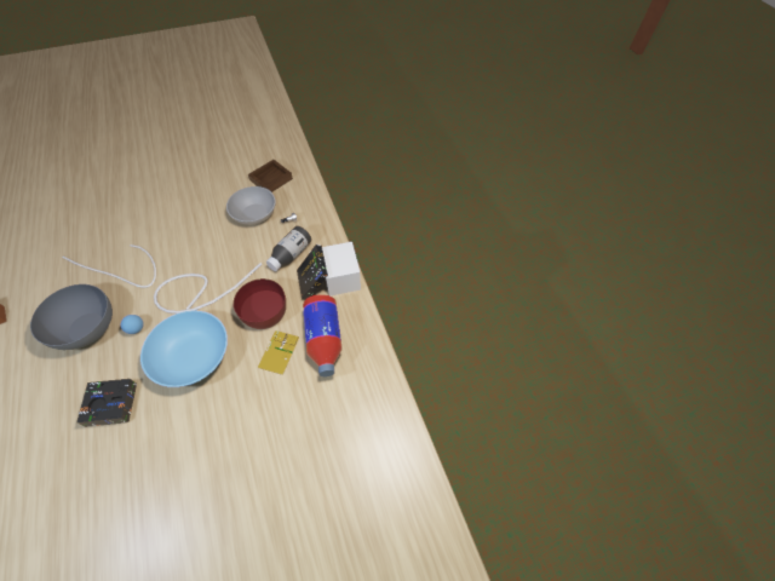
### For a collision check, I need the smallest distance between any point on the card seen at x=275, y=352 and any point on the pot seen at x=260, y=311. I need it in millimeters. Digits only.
11

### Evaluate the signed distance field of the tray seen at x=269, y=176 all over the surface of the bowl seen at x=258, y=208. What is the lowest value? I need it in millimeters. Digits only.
15

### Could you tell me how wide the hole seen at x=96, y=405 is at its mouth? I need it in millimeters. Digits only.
31

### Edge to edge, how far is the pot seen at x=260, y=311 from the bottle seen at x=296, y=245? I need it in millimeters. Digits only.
40

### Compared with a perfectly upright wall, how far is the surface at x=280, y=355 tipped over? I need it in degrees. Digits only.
90

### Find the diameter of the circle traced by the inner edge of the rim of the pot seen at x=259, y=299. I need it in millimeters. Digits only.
102

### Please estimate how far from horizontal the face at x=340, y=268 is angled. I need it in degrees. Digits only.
1

